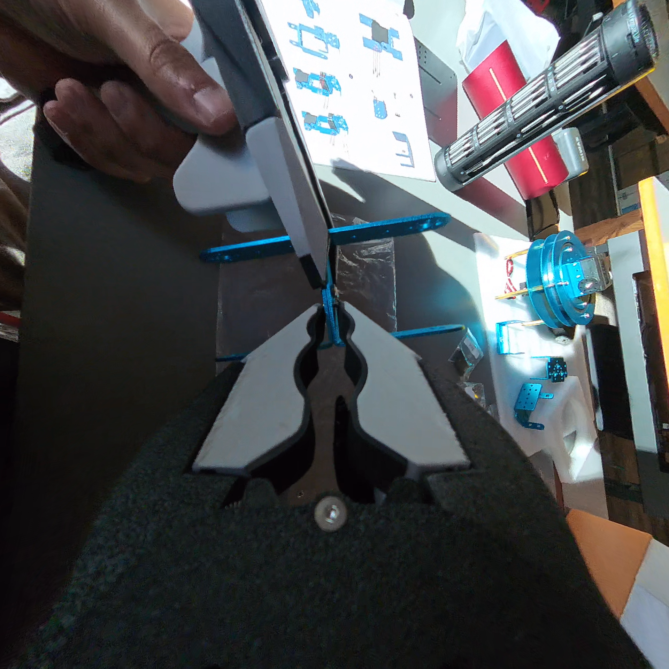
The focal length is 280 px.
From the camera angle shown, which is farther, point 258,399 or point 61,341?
point 61,341

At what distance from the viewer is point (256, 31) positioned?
0.398ft

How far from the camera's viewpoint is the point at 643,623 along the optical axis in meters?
0.32

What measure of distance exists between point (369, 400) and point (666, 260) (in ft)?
4.25

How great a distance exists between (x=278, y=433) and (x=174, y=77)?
0.13 m

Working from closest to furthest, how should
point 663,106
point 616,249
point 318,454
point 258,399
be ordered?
point 258,399 < point 318,454 < point 616,249 < point 663,106

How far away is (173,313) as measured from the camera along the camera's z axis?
19.6 centimetres

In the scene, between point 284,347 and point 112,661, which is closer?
point 112,661

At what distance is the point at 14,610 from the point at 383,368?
9.05 inches

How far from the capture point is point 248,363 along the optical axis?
0.306 ft

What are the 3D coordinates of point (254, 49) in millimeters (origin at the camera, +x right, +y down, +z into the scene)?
(-27, -95, 94)

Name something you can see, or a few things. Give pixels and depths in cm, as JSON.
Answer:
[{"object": "blue round assembly", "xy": [557, 278], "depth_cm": 32.7}, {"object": "dark screwdriver-bit holder", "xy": [543, 90], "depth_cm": 25.8}, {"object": "red case", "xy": [536, 171], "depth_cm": 41.3}]

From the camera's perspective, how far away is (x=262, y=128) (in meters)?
0.10

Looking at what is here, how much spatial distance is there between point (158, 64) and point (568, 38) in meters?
2.64

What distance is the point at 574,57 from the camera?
0.778 feet

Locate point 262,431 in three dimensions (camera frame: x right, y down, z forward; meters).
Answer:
(-0.018, 0.025, 0.071)

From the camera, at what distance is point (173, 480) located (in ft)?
0.20

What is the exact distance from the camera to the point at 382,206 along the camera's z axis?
1.002 ft
